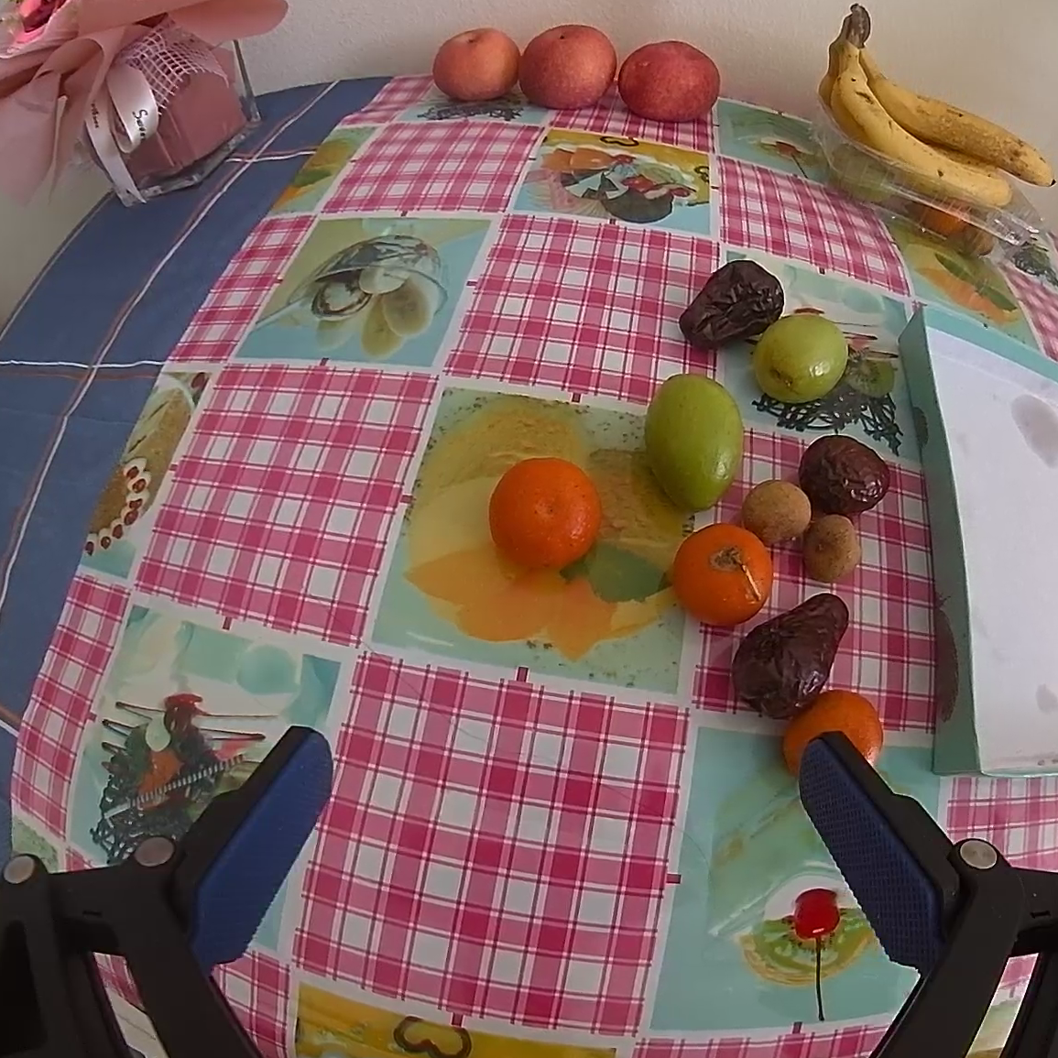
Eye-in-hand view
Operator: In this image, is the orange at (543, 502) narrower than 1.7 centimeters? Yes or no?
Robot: No
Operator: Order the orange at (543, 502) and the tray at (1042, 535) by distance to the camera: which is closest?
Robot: The orange is closest.
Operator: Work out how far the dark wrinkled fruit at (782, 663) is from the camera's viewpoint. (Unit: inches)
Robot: 6.7 inches, roughly.
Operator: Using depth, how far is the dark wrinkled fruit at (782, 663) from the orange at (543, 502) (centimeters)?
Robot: About 9.5 centimeters.
